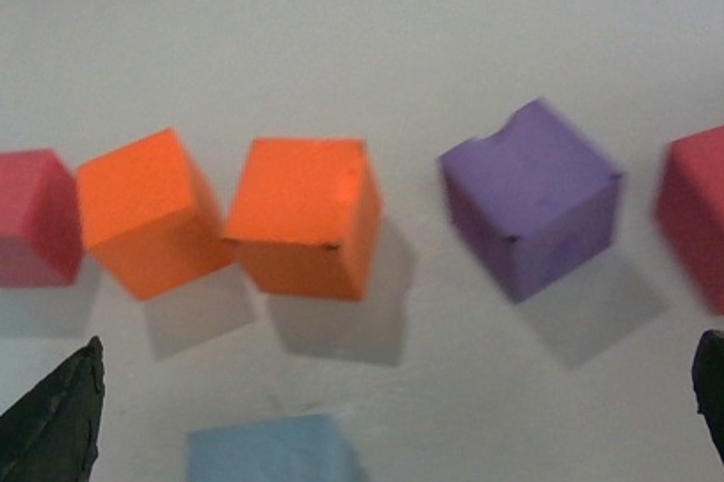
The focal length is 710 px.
- how wide the purple block near (532, 189) is?
- Around 3.0 inches
